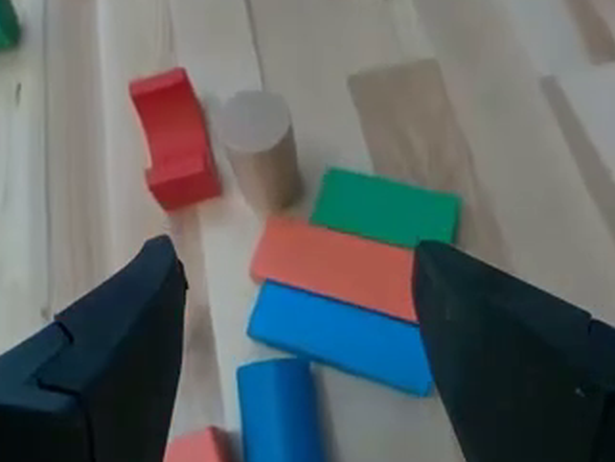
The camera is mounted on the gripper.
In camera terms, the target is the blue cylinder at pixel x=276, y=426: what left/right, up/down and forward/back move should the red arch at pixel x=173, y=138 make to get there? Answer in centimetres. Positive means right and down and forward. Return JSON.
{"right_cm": 4.7, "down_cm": 10.8, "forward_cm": -8.5}

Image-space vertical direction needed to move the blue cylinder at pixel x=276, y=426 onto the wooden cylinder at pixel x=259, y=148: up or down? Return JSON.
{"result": "up"}

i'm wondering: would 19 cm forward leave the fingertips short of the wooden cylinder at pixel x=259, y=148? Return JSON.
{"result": false}

